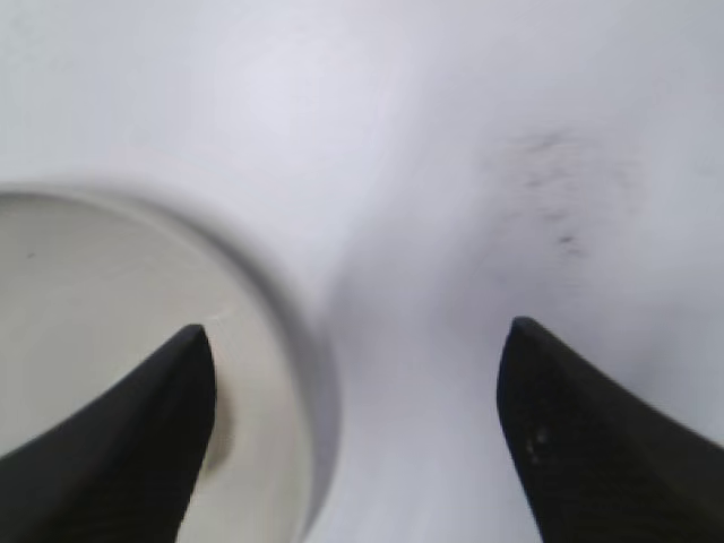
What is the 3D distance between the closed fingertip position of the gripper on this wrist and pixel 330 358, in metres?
0.101

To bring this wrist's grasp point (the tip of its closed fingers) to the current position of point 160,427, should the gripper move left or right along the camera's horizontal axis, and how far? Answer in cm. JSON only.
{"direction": "left", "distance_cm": 3.2}

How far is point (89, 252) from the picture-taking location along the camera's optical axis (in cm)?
22.2

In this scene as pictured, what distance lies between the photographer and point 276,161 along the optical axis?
205 millimetres

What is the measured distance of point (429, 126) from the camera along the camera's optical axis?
194 mm

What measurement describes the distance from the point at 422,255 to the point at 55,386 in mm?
166

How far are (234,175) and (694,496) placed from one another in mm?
179

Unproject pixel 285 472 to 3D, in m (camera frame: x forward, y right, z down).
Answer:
(0.220, -0.031, 0.087)

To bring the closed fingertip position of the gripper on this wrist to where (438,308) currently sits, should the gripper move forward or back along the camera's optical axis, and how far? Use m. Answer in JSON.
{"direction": "forward", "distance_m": 0.090}

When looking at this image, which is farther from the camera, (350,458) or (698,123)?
(350,458)

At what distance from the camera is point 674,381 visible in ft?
0.671

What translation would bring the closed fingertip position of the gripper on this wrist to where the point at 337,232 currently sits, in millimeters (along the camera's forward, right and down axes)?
(88, -9, -32)

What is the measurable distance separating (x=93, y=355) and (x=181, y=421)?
15.9 cm

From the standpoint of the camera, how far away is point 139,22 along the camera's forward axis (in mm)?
199

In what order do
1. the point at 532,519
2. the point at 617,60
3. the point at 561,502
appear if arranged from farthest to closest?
the point at 532,519 → the point at 617,60 → the point at 561,502

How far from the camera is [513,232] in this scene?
0.200m

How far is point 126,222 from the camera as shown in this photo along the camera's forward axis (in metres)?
0.218

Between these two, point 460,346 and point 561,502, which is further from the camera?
point 460,346

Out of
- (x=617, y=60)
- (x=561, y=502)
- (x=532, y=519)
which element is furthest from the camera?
(x=532, y=519)

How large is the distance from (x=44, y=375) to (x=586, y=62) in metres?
0.243

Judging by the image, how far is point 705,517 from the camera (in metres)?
0.057

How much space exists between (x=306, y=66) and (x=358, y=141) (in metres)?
0.032

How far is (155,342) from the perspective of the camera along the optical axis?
0.230 meters

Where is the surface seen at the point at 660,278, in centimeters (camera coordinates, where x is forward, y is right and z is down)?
(19.5, 10.3, 1.0)

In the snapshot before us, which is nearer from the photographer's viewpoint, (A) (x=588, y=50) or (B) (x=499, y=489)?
(A) (x=588, y=50)

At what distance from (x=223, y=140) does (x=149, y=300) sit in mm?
72

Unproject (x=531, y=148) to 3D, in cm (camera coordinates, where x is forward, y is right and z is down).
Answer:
(19.1, 5.7, -3.5)
